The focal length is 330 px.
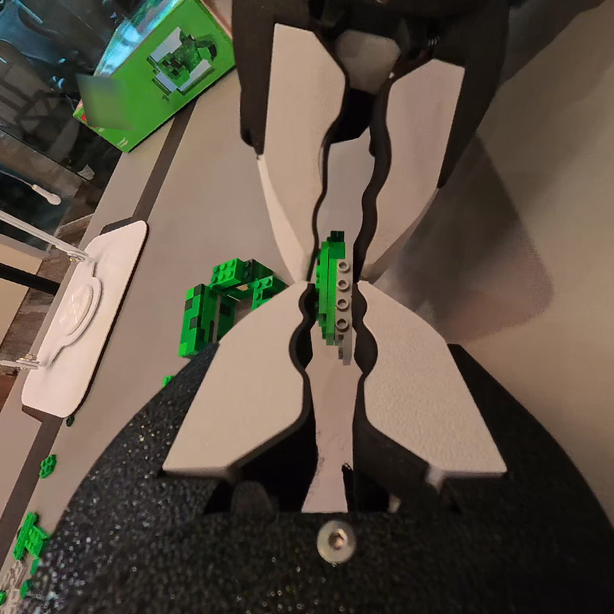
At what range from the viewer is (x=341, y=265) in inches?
5.33

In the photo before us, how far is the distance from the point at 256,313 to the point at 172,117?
1.656 ft

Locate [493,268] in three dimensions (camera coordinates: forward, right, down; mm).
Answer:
(150, 89, -18)

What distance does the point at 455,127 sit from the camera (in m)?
0.120

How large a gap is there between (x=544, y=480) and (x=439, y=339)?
4.3 cm

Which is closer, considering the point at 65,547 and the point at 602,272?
the point at 65,547

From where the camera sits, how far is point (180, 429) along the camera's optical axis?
0.072m

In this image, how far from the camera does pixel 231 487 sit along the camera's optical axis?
63mm

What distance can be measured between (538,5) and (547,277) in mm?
178

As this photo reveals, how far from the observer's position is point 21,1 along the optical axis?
282.3cm

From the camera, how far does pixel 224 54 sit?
0.412 metres

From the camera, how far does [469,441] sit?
0.215 feet

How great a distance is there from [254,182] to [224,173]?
0.188 feet

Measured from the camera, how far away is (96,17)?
285.8cm

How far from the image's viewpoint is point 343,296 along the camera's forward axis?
0.427ft

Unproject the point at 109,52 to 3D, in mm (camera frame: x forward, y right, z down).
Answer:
(528, -290, -380)

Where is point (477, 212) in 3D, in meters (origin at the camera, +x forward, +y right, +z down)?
(0.164, 0.089, -0.049)

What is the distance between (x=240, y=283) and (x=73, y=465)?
0.235m

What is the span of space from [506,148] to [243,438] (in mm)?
190

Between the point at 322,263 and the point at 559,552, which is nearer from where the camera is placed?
the point at 559,552
